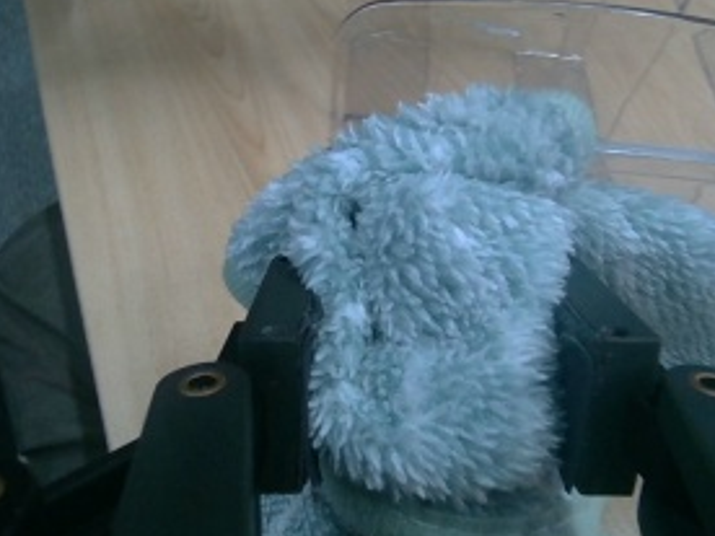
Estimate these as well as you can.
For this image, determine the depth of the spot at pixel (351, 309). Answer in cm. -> 8.6 cm
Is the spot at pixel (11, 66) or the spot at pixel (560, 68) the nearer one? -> the spot at pixel (560, 68)
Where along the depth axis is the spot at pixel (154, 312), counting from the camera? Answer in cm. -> 24.1 cm
